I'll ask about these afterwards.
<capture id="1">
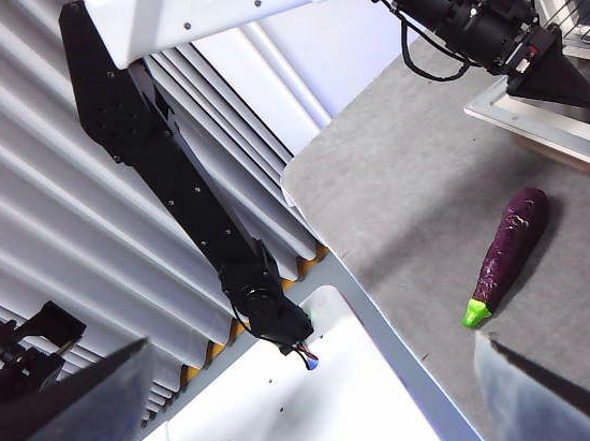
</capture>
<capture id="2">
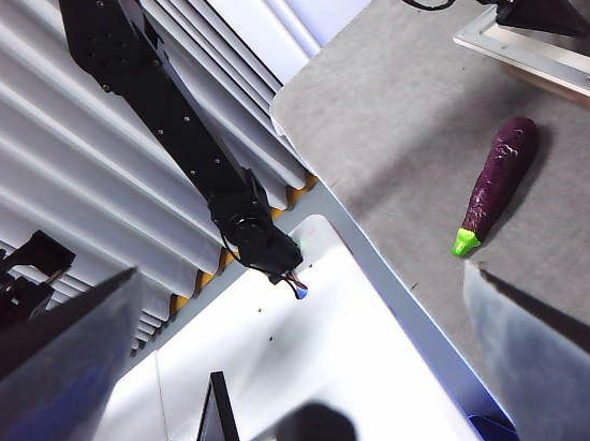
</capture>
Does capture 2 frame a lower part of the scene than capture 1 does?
Yes
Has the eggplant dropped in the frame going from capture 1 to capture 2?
No
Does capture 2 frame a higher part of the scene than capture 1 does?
No
